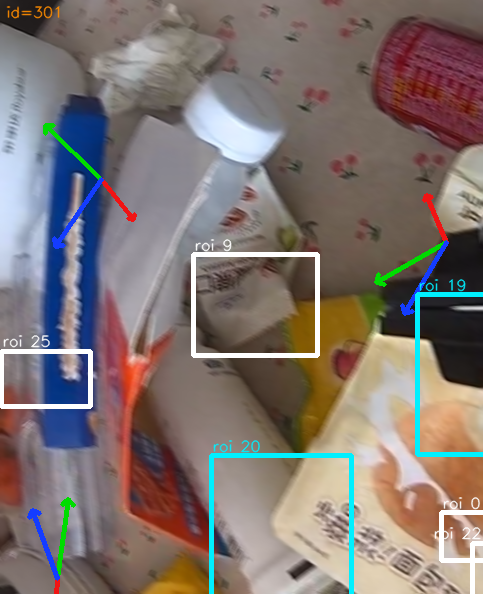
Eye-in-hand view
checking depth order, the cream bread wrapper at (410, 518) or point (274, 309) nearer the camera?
the cream bread wrapper at (410, 518)
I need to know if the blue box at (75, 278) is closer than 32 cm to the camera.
yes
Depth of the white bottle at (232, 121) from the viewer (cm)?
about 18.2 cm
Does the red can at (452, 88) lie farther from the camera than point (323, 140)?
no
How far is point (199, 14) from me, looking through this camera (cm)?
about 30.6 cm
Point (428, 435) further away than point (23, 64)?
no
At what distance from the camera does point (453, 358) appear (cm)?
about 9.3 cm
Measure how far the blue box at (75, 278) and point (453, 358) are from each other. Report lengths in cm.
about 17.4 cm
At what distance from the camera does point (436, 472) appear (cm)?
about 13.9 cm
